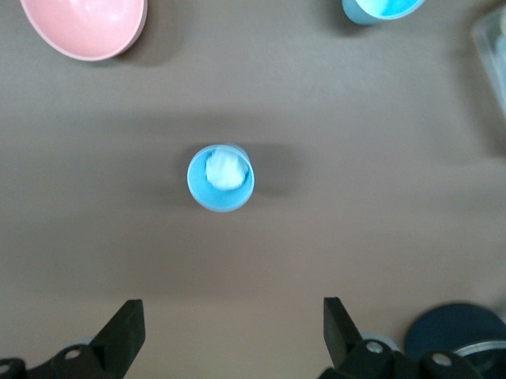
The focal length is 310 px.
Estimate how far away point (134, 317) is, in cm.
13.7
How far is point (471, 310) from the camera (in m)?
0.463
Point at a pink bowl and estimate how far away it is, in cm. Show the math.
Position in the image: (87, 29)
Edge pixels: (36, 30), (141, 30)
Size in pixels = 141 − 36 = 105 px
Physical size ≈ 11.5 cm
Distance from the camera = focal length × physical size ÷ size in pixels = 310 × 11.5 ÷ 105 = 34.0 cm
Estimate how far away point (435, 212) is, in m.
0.431
